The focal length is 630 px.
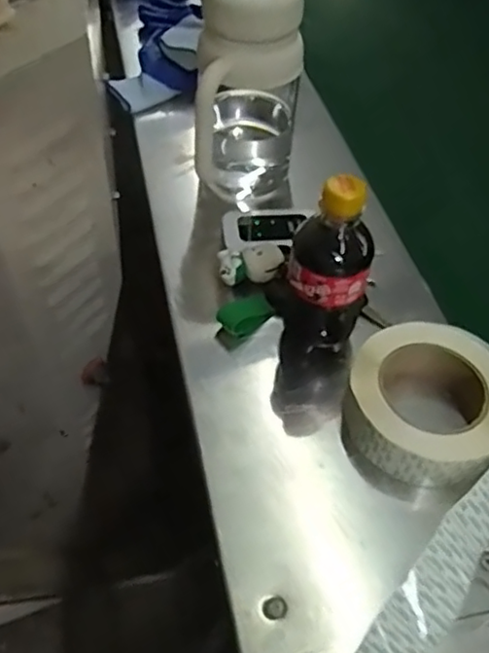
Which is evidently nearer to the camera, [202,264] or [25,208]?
[25,208]

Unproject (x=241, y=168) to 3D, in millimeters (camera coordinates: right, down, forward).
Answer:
(-3, -164, 655)

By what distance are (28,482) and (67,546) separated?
0.322 m

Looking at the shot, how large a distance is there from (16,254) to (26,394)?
23.2cm

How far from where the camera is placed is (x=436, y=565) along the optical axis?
416mm

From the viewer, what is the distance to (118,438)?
1.226 m

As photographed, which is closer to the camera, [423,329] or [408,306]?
[423,329]

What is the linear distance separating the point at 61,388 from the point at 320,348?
380 millimetres

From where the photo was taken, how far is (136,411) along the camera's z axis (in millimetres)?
1244

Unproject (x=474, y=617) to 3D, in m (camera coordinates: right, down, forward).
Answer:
(0.146, 0.184, 0.410)

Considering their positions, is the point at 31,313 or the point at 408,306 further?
the point at 31,313

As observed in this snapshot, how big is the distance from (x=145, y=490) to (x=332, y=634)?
2.776ft

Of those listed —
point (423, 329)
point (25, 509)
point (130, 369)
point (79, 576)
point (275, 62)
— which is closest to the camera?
point (423, 329)

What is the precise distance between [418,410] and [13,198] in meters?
0.393

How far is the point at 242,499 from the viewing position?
1.499 feet

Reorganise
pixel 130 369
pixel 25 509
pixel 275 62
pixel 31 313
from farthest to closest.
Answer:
1. pixel 130 369
2. pixel 25 509
3. pixel 31 313
4. pixel 275 62

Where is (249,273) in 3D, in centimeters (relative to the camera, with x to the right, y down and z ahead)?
(0.4, -4.7, 56.9)

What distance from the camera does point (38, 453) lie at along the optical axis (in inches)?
33.22

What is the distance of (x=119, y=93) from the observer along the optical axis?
0.767 meters

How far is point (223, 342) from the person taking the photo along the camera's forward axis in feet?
1.827

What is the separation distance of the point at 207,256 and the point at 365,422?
0.295 m

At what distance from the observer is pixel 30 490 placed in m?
0.895

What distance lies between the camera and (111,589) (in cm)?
101.6
